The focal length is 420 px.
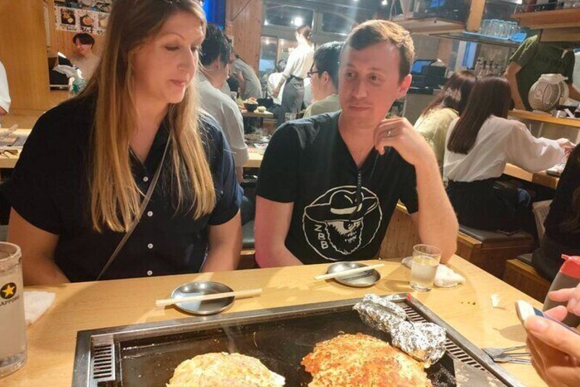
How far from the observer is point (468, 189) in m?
3.32

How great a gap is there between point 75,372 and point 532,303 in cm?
129

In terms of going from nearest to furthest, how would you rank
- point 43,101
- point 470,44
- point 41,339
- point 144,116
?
point 41,339 < point 144,116 < point 43,101 < point 470,44

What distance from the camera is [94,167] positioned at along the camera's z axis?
135cm

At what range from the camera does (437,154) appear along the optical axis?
12.7 ft

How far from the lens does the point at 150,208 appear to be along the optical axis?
1.44 m

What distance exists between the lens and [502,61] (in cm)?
654

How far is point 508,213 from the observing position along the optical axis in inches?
126

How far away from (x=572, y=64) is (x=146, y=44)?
15.0ft

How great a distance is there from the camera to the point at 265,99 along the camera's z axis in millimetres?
6842

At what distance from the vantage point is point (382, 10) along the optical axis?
1043 centimetres

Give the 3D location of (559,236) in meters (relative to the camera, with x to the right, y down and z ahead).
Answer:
(1.58, 0.25, 2.42)

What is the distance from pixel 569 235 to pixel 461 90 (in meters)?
1.85

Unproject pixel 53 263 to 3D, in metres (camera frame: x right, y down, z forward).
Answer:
(-0.79, 0.23, 1.40)

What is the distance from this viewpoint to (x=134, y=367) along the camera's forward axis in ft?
2.90

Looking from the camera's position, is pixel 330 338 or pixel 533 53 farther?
pixel 533 53

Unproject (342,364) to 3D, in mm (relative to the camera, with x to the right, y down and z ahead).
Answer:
(120, 391, 954)

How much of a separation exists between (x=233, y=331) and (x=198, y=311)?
11 centimetres

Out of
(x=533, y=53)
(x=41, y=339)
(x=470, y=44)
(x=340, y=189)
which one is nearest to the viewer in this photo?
(x=41, y=339)

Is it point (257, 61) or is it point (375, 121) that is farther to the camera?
point (257, 61)

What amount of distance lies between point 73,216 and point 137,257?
25 cm

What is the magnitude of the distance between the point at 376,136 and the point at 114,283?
1.03m

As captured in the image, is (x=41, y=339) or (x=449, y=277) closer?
(x=41, y=339)
